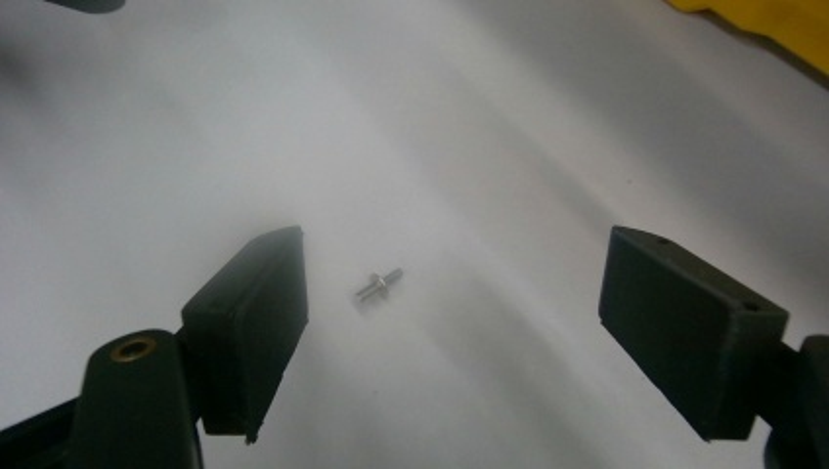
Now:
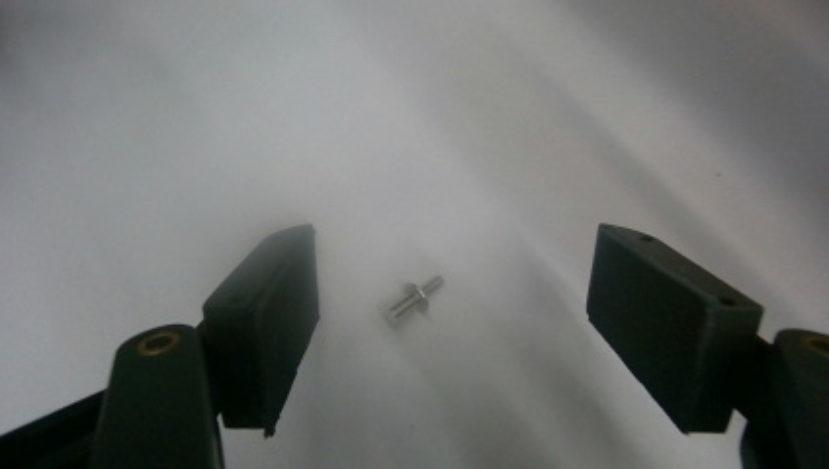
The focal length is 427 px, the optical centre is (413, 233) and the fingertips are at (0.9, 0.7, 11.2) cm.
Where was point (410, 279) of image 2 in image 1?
[374, 270]
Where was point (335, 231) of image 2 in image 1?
[313, 231]
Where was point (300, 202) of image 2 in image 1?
[284, 208]
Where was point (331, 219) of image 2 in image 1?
[310, 222]
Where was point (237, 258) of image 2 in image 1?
[221, 262]
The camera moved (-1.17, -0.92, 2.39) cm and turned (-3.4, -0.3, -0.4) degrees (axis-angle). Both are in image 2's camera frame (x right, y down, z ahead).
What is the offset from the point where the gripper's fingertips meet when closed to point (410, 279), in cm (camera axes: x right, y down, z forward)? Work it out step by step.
In image 1: (374, 270)
Lens distortion: small
Corrected for the turn = (374, 270) rotated by (3.4, 0.3, 0.4) degrees = (376, 244)
Parallax in y = 244 - 279 = -35 px
Pixels from centre = 244 - 233 = 11 px
Depth = (focal length * move down - pixels from centre * move ahead) / parallax = (427 * (-0.92) - 11 * 2.39) / (-35) = (-392.84 - 26.29) / (-35) = -419.13 / (-35) = 12.0 cm
Right of the camera = (x - centre x) * depth / focal length = (410 - 413) * 12.0 / 427 = -0.1 cm
Down from the camera = (y - centre y) * depth / focal length = (279 - 233) * 12.0 / 427 = 1.3 cm
From the fingertips = (right, down, depth) - fingertips = (-0.1, 1.3, 12.0) - (0.9, 0.7, 11.2) = (-1.0, 0.6, 0.8) cm
Between the fingers? maybe
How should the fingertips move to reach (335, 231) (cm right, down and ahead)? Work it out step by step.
In image 1: (313, 231)
Lens distortion: small
Corrected for the turn = (313, 231) rotated by (3.4, 0.3, 0.4) degrees = (315, 205)
Parallax in y = 205 - 231 = -26 px
Pixels from centre = 205 - 233 = -28 px
Depth = (focal length * move down - pixels from centre * move ahead) / parallax = (427 * (-0.92) - (-28) * 2.39) / (-26) = (-392.84 - (-66.92)) / (-26) = -325.92 / (-26) = 12.5 cm
Right of the camera = (x - centre x) * depth / focal length = (335 - 413) * 12.5 / 427 = -2.3 cm
Down from the camera = (y - centre y) * depth / focal length = (231 - 233) * 12.5 / 427 = -0.1 cm
From the fingertips = (right, down, depth) - fingertips = (-2.3, -0.1, 12.5) - (0.9, 0.7, 11.2) = (-3.2, -0.8, 1.3) cm
Between the fingers? maybe
